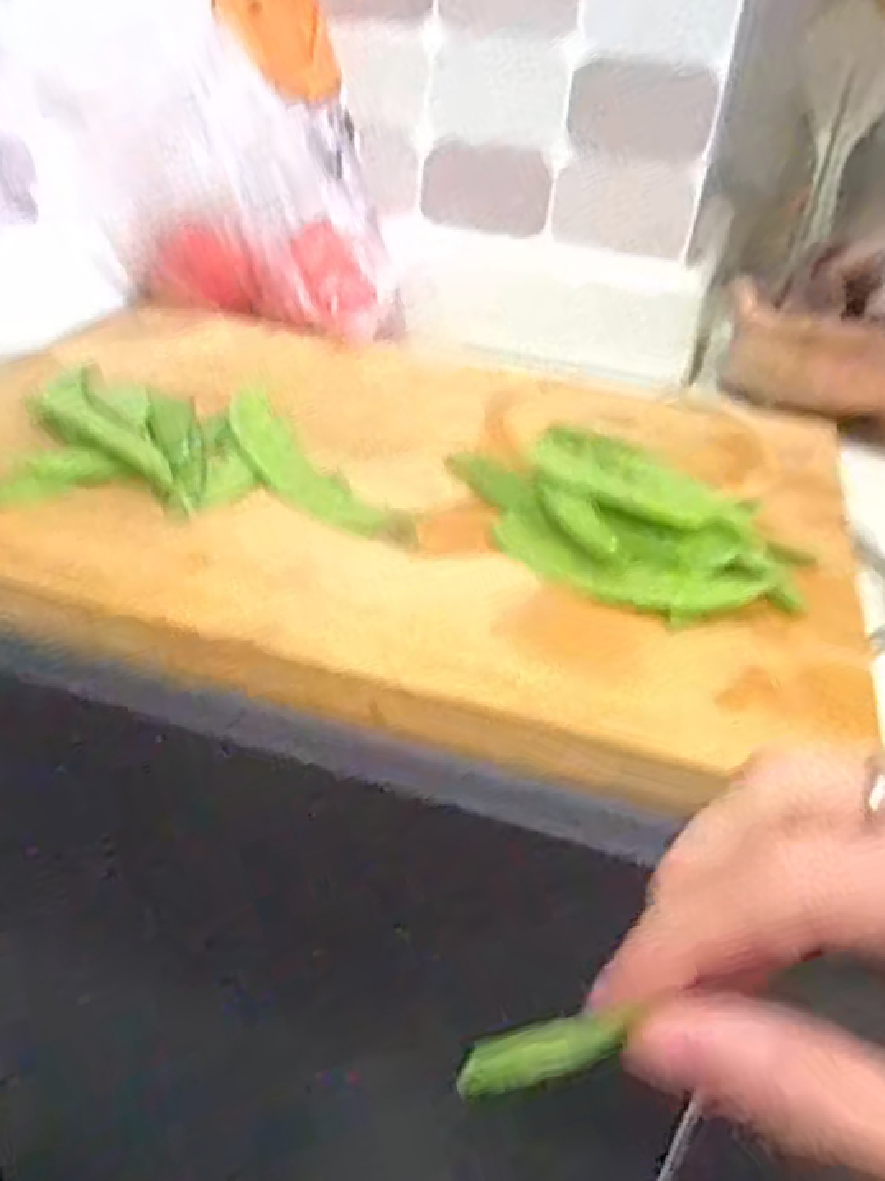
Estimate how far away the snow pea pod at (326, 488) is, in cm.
37.1
